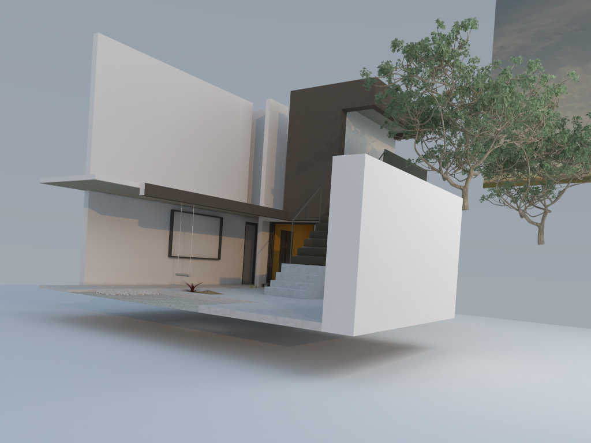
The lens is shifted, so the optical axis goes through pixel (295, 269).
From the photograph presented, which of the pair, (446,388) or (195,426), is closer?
(195,426)

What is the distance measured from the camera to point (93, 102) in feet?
38.4

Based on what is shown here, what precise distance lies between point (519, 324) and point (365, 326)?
36.9 ft

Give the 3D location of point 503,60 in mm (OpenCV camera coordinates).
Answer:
(9487, -9526, 23235)

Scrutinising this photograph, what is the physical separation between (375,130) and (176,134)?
6.00 metres

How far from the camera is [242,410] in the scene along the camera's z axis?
5.21 meters

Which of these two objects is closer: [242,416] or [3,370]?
[242,416]

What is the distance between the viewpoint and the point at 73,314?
1174cm

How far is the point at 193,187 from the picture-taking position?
1437 centimetres

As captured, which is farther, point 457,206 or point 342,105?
point 342,105

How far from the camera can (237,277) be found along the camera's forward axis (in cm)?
1616

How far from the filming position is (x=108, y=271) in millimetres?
12275

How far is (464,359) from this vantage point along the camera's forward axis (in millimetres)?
9084

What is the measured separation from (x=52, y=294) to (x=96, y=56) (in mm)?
7941

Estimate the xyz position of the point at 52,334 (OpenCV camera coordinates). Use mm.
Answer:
(-4260, 1142, 8923)

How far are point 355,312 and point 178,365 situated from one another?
8.50 ft

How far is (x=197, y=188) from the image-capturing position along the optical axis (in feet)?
47.6

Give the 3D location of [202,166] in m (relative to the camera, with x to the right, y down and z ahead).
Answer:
(-2.66, -2.95, 14.63)

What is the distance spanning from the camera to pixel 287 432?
4.65 metres

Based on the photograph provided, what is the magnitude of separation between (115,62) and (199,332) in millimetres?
6862

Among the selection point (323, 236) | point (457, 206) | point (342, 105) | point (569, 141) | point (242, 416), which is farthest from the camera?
point (569, 141)

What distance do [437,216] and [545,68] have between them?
56.7 ft

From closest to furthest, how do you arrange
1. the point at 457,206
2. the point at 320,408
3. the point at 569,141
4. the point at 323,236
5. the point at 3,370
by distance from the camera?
the point at 320,408 → the point at 3,370 → the point at 457,206 → the point at 323,236 → the point at 569,141
